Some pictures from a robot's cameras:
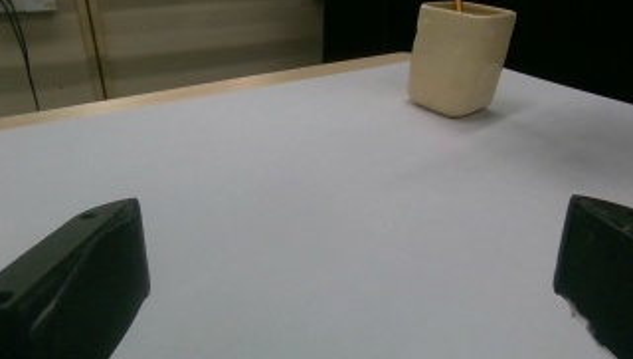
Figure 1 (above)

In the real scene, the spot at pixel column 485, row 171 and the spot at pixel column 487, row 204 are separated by 2.3 in, point to point.
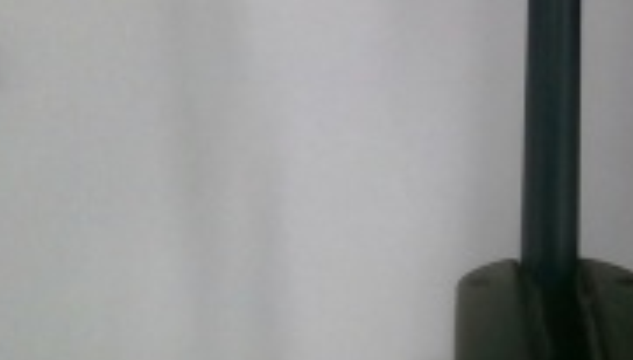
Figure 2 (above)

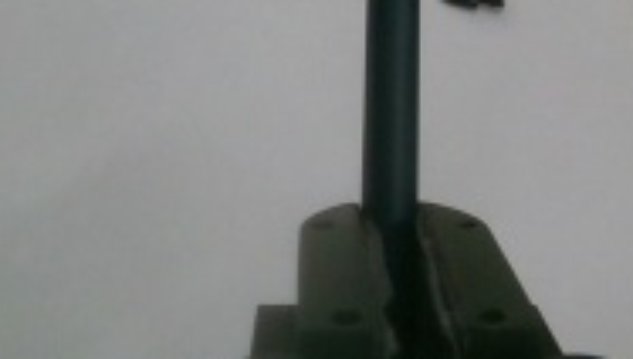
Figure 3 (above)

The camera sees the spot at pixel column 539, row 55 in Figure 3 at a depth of 10.3 in.
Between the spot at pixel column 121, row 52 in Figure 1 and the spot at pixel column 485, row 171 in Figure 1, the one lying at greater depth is the spot at pixel column 121, row 52 in Figure 1.
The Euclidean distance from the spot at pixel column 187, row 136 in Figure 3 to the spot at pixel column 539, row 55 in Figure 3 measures 5.2 in.
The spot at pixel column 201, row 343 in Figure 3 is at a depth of 7.0 in.
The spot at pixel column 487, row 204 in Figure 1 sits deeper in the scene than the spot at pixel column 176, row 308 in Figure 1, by 4.3 in.
